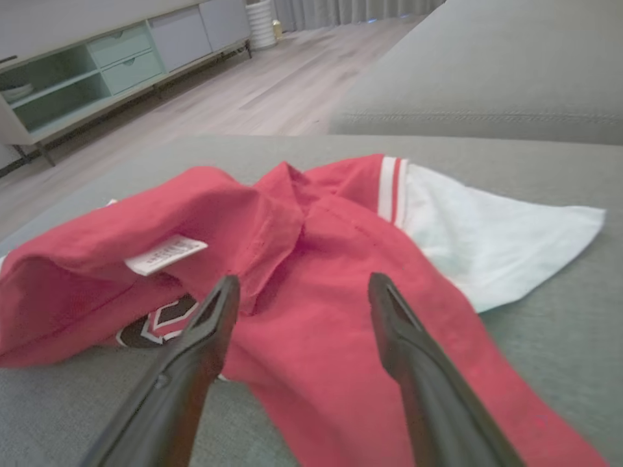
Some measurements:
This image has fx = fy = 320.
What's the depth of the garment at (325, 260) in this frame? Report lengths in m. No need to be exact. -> About 0.15 m.
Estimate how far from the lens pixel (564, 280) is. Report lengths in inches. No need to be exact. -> Somewhere near 6 in.
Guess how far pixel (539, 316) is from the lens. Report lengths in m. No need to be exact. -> Somewhere near 0.14 m.
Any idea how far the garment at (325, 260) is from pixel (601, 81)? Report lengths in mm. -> That's roughly 486 mm.
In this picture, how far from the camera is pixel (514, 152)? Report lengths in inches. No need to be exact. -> About 11 in.
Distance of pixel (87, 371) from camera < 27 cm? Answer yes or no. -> yes
